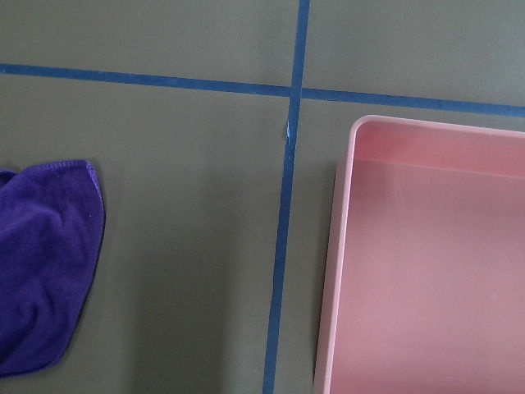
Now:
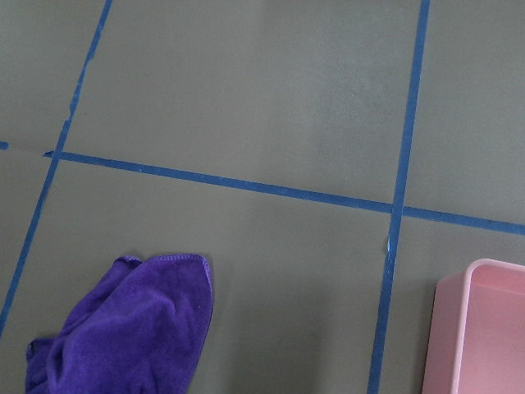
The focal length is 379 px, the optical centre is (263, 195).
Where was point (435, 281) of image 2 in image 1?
[335, 162]
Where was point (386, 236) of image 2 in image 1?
[286, 121]
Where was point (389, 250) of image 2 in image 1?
[289, 135]
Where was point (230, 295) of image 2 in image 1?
[124, 200]
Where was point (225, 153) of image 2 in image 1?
[102, 43]
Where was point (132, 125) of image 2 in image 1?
out of view
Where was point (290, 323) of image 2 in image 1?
[191, 221]
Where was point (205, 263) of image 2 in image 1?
[89, 167]
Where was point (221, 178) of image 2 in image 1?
[100, 72]
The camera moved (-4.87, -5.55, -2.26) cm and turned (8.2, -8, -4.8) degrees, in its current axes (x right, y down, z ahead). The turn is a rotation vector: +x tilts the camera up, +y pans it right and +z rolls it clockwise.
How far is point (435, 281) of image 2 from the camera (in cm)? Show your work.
Same point in image 1: (335, 162)
Lens distortion: small
Corrected for the turn = (335, 162) rotated by (-8.2, 8, 4.8) degrees = (392, 225)
Shift in y = 225 - 281 = -56 px
Pixels from centre = 225 - 195 = 30 px
Depth = (focal length * move down - pixels from centre * move ahead) / shift = (379 * (-5.55) - 30 * (-2.26)) / (-56) = (-2103.45 - (-67.8)) / (-56) = -2035.65 / (-56) = 36.4 cm
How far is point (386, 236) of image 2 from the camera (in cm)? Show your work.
Same point in image 1: (286, 121)
Lens distortion: small
Corrected for the turn = (286, 121) rotated by (-8.2, 8, 4.8) degrees = (343, 180)
Shift in y = 180 - 236 = -56 px
Pixels from centre = 180 - 195 = -15 px
Depth = (focal length * move down - pixels from centre * move ahead) / shift = (379 * (-5.55) - (-15) * (-2.26)) / (-56) = (-2103.45 - 33.9) / (-56) = -2137.35 / (-56) = 38.2 cm
